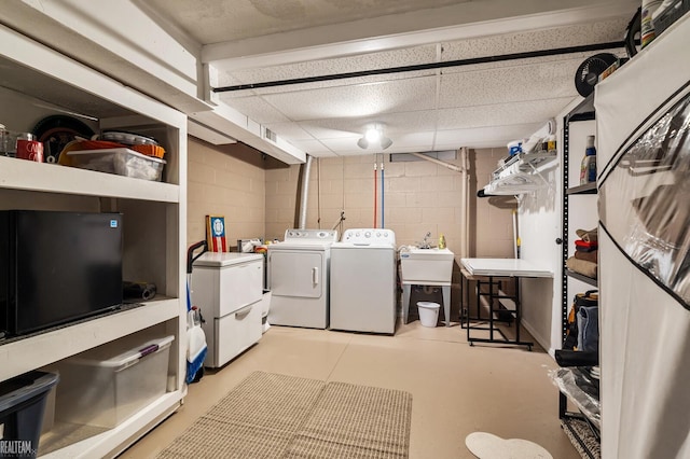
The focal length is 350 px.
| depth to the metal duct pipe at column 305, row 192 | 4.29 m |
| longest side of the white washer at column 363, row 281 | 1.02 m |
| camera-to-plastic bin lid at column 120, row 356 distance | 1.91 m |
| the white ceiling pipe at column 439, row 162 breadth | 0.05 m |
